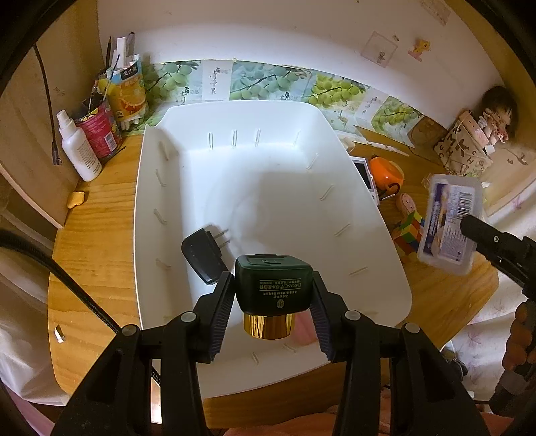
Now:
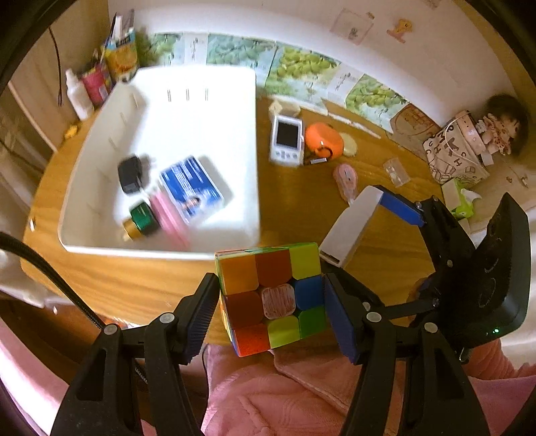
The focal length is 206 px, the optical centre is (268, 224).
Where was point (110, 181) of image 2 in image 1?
[174, 271]
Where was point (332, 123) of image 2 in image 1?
[376, 152]
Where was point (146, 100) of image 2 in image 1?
[179, 148]
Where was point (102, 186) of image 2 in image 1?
[166, 281]
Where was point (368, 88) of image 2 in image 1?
[391, 108]
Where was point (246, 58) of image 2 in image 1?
[276, 89]
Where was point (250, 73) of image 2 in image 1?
[314, 110]
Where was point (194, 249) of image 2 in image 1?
hidden
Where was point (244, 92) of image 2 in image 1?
[301, 132]
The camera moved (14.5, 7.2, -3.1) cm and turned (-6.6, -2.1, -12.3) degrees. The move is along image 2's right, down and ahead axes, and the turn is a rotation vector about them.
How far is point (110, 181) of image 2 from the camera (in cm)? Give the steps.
Match in image 1: (174, 271)
Lens distortion: too large to triangulate
Depth ≈ 25.3 cm
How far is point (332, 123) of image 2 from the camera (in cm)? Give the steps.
Match in image 1: (376, 152)
Lens distortion: too large to triangulate
Depth ≈ 40.1 cm
